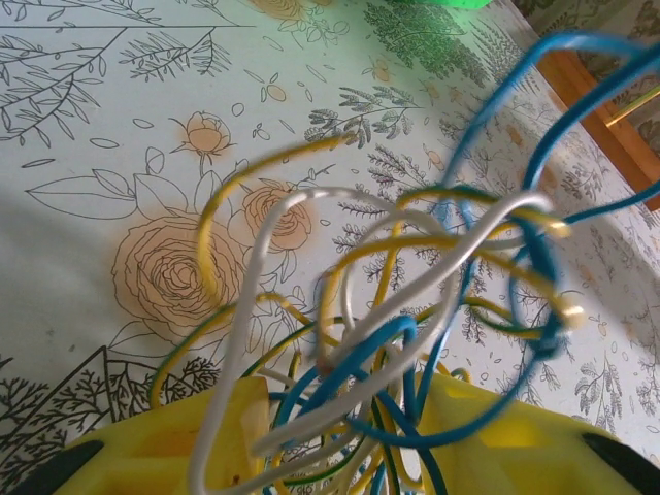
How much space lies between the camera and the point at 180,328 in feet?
0.358

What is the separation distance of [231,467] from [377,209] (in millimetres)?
131

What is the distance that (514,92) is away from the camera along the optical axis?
0.368 metres

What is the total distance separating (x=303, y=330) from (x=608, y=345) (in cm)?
21.6

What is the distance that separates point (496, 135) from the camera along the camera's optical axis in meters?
0.297

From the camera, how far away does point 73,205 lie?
108mm

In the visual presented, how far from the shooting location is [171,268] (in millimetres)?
115

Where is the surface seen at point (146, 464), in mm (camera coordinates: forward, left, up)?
(59, 28, -32)

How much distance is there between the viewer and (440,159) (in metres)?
0.232

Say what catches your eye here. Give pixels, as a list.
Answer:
- cables [381, 339]

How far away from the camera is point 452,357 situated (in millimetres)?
163

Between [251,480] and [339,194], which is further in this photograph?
[339,194]

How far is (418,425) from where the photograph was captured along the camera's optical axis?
0.084m

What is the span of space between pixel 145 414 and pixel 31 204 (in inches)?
2.62

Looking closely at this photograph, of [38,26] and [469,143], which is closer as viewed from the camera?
[38,26]

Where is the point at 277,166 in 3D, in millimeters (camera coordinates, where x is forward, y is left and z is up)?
(157, 22, 32)

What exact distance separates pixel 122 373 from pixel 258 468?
0.135 feet

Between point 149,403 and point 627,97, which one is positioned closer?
point 149,403
